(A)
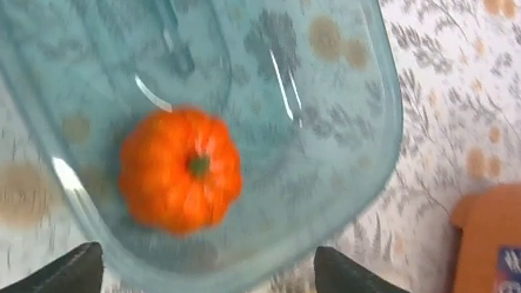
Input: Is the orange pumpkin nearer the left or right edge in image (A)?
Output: Left
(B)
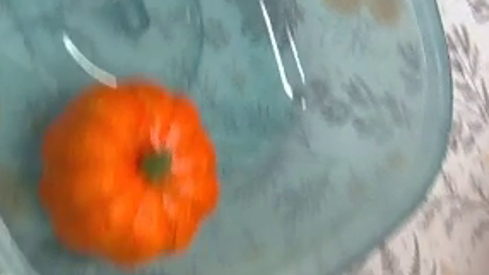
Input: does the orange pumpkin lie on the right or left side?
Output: Left
